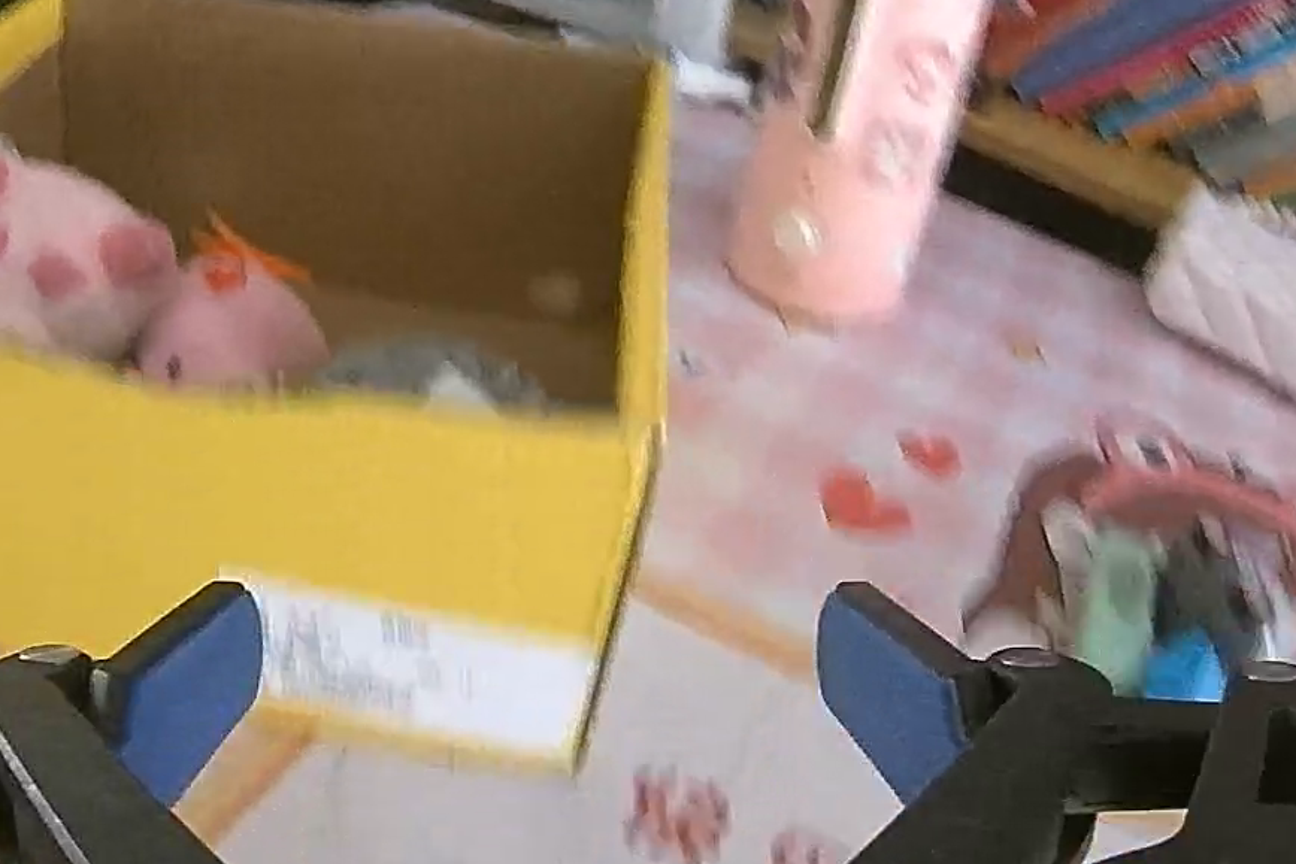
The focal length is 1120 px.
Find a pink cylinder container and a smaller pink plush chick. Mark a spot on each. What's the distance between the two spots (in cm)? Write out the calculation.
Pink cylinder container: pixel (859, 136), depth ≈ 42.8 cm
Smaller pink plush chick: pixel (239, 323), depth ≈ 34.9 cm
Offset across the image ≈ 23.6 cm
Depth offset = 42.8 - 34.9 = 7.9 cm
Total distance = √(offset across the image² + depth offset²) = √(23.6² + 7.9²) = 24.9 cm
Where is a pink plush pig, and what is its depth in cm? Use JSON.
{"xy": [38, 255], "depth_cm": 31.9}
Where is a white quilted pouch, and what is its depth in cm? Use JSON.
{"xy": [1262, 300], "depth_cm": 46.1}
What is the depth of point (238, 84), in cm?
40.5
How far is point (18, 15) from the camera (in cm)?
36.6
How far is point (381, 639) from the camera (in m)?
0.251
